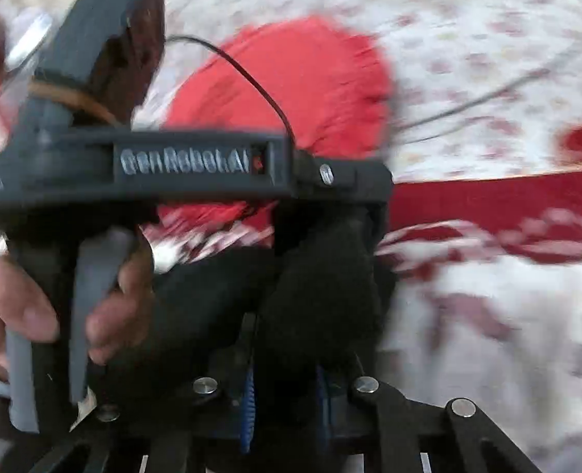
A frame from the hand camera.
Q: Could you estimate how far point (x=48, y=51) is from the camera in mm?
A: 69 mm
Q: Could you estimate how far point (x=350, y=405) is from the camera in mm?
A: 80 mm
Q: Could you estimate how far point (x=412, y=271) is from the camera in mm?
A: 255 mm
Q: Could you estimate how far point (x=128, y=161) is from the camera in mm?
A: 70 mm
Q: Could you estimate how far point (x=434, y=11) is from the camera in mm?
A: 387 mm
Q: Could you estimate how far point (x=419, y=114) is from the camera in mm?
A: 427 mm
